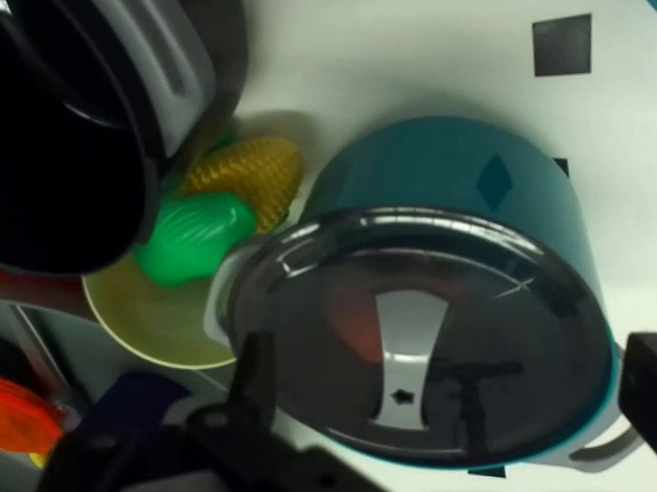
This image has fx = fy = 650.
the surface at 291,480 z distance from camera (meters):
0.090
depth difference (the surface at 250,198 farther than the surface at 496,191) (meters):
0.055
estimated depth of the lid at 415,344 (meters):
0.179
